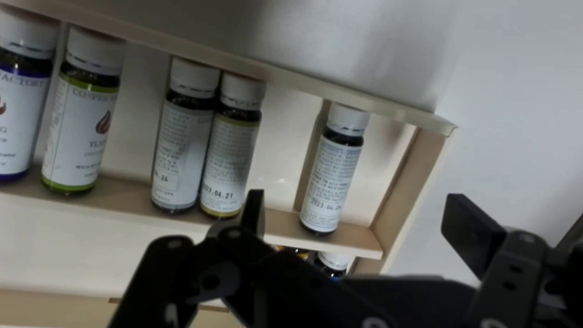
Could you tell me the width of the small bottle seen at (191,100) (inches)?
0.9 inches

How much does the small bottle seen at (191,100) measure along its longest side (inches)?
3.1 inches

